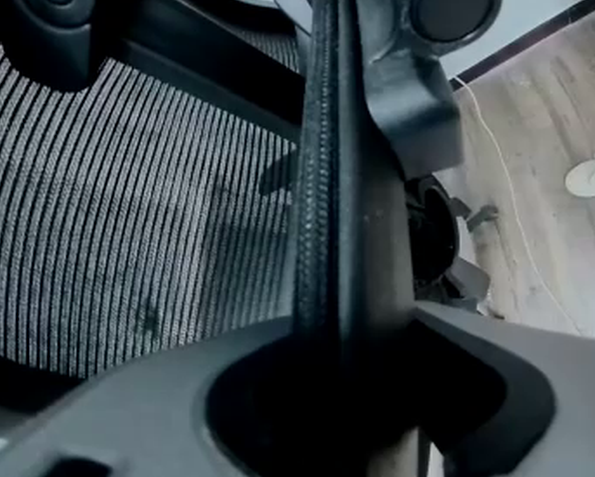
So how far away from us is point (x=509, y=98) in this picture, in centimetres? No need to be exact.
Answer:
I'd say 78 cm.
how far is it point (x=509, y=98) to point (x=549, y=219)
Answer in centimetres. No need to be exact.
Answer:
They're about 57 cm apart.
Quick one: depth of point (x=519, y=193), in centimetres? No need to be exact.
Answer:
That's 77 cm.
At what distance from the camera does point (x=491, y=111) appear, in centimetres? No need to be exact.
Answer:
Roughly 86 cm from the viewpoint.
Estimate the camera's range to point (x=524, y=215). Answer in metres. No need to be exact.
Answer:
Point (x=524, y=215) sits about 0.76 m away.
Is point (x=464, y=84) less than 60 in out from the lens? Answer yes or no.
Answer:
Yes.
